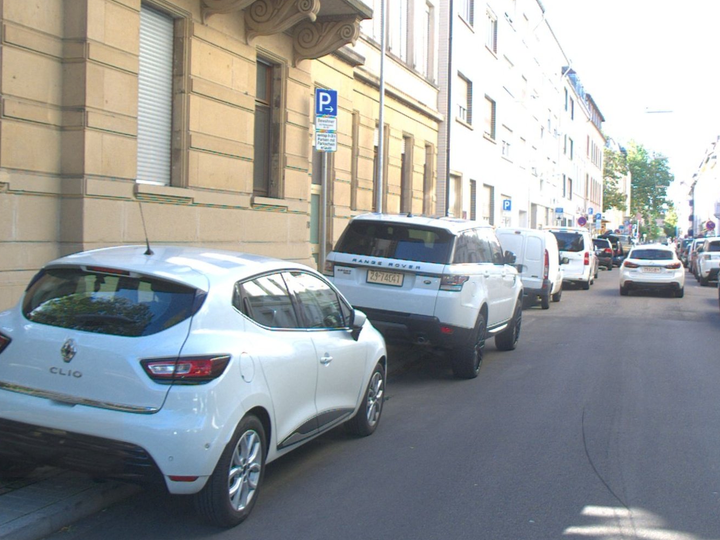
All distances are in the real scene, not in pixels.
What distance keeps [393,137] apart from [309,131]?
7314mm

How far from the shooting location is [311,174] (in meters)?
15.9

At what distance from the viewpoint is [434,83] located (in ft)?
84.0

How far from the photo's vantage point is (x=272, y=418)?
533cm

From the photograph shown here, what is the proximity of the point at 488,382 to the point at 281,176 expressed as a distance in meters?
5.41

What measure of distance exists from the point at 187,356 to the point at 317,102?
1043 cm

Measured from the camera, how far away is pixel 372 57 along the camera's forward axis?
20294mm

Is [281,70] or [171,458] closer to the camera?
[171,458]

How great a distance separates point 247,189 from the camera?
12.8 m

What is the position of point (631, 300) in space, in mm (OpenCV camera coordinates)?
(7099, 763, 22951)

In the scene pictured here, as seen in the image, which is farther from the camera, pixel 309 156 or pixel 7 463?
pixel 309 156

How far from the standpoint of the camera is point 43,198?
9090 mm

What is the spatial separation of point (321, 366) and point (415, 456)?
1215 millimetres

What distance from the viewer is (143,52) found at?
10571mm

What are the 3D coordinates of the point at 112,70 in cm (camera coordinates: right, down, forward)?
(-269, -207, 961)

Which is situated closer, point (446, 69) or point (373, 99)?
point (373, 99)

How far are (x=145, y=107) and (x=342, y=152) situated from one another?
7.13 meters

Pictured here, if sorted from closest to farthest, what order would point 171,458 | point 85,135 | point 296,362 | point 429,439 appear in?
point 171,458, point 296,362, point 429,439, point 85,135

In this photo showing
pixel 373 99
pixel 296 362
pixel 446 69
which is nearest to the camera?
pixel 296 362

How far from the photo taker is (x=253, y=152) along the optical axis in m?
12.9

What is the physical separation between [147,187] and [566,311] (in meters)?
12.1

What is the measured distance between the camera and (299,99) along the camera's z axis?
14420 millimetres

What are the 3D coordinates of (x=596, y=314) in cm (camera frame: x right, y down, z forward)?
(510, 92, 1898)
